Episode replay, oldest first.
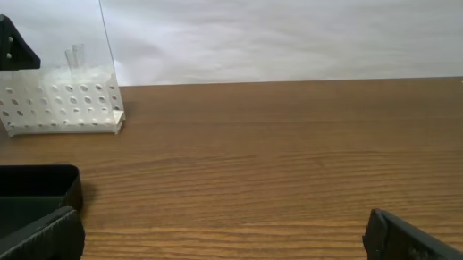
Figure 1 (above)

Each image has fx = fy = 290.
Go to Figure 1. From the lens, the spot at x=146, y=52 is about 587 millimetres away.
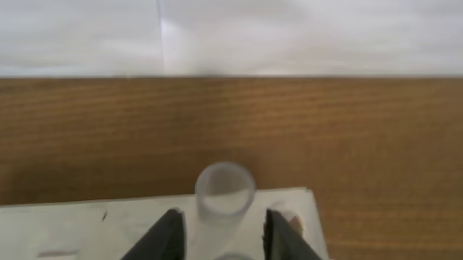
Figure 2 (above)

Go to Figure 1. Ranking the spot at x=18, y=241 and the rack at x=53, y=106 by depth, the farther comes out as the rack at x=53, y=106.
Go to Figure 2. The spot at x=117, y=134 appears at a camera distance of 234 millimetres.
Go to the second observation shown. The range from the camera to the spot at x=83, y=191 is 207 millimetres.
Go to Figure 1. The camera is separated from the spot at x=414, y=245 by 71 millimetres.
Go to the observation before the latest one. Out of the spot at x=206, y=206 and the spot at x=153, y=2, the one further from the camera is the spot at x=153, y=2.
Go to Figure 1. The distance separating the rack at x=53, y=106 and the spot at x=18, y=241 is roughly 428 millimetres.
